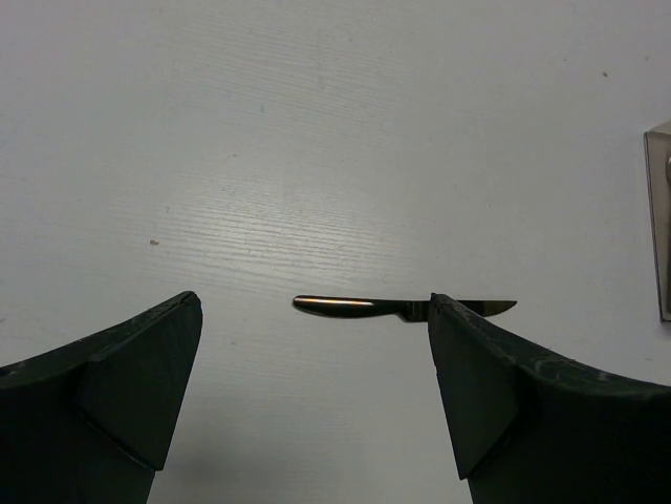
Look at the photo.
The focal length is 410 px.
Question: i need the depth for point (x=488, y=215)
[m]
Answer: From where the picture was taken, point (x=488, y=215) is about 0.410 m away.

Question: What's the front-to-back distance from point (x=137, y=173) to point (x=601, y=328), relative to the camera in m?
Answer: Along the optical axis, point (x=601, y=328) is offset behind point (x=137, y=173) by 0.078 m.

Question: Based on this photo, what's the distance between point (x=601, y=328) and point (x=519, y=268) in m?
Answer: distance from point (x=601, y=328) to point (x=519, y=268) is roughly 0.110 m

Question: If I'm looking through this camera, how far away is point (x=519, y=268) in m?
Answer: Point (x=519, y=268) is at a depth of 0.409 m.

